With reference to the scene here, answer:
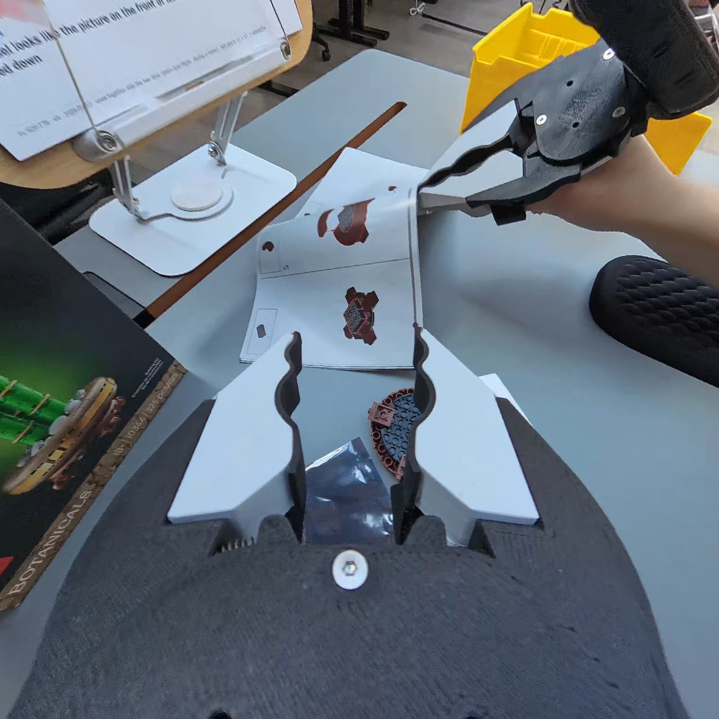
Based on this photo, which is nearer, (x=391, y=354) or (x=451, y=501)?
(x=451, y=501)

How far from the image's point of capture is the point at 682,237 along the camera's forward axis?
9.06 inches

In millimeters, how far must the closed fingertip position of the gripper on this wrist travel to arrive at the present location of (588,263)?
362

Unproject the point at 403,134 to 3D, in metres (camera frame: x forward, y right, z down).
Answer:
(0.477, 0.070, -0.355)

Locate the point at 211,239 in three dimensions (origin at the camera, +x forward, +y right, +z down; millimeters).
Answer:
(358, -176, -143)

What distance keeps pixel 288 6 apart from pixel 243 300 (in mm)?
277

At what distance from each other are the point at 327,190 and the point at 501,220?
0.25m

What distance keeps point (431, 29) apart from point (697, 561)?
3.96 m

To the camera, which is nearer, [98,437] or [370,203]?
[98,437]

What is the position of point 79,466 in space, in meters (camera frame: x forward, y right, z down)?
(0.210, -0.195, 0.074)

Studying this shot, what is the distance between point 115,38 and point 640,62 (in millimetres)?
319

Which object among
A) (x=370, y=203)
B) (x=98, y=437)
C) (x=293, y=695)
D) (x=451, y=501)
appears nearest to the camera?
(x=293, y=695)

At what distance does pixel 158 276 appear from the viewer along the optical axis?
13.20 inches

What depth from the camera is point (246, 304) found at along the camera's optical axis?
0.32 m

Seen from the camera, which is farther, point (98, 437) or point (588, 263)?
point (588, 263)

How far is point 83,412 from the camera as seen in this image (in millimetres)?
198

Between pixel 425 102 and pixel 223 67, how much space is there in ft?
1.34

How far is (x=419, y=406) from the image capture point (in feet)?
0.36

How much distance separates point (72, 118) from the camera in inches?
7.84

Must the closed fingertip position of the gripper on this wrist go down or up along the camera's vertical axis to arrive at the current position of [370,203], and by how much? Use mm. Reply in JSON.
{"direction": "up", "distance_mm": 128}

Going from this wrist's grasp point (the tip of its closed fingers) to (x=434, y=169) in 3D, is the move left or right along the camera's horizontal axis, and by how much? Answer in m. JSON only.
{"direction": "right", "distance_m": 0.064}

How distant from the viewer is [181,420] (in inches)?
10.40

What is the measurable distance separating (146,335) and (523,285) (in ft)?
1.22

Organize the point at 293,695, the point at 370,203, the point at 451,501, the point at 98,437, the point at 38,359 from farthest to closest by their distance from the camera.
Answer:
the point at 370,203
the point at 98,437
the point at 38,359
the point at 451,501
the point at 293,695

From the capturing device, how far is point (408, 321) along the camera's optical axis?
28.4 cm

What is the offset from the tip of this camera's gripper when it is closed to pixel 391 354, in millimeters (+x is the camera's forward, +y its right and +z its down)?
(134, 31, 9)

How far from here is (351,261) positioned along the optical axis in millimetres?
289
